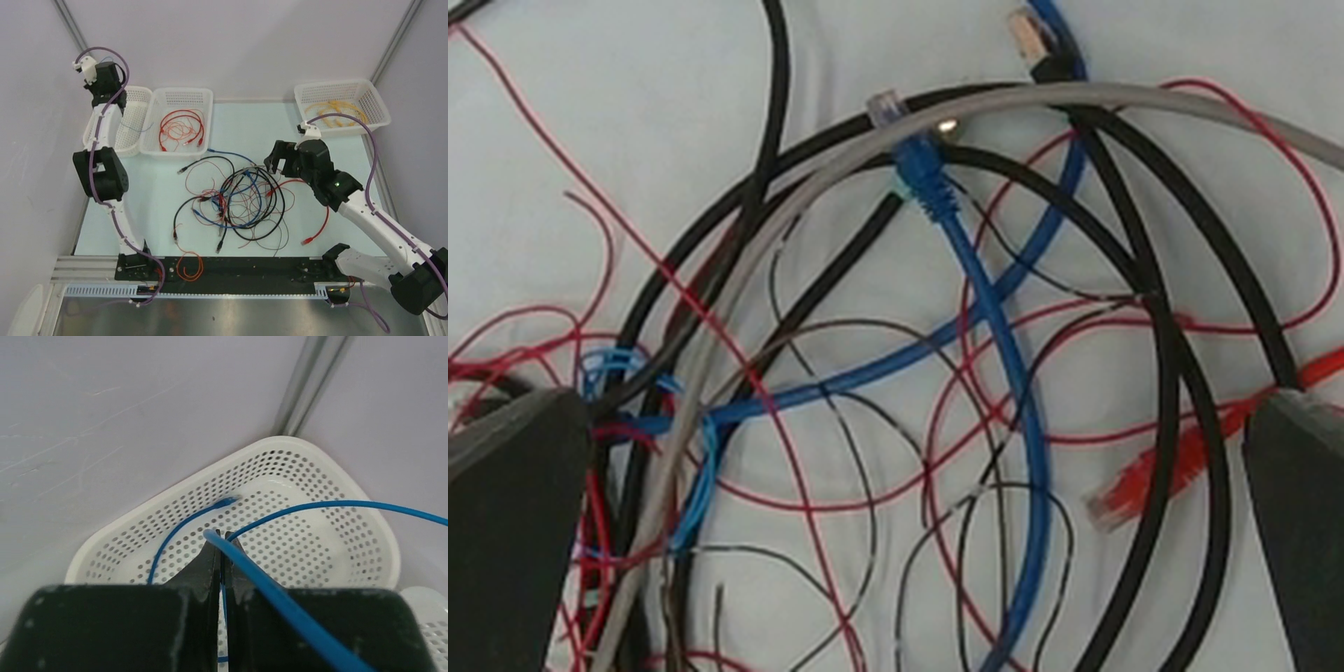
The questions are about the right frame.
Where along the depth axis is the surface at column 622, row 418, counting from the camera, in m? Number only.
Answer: 0.397
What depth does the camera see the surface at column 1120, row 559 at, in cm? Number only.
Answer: 34.3
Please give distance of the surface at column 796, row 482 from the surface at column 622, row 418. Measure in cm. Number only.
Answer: 6.4
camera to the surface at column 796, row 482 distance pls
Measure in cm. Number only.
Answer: 38.8
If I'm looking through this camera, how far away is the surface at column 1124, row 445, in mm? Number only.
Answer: 345
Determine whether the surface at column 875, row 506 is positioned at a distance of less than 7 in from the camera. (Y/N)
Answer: N
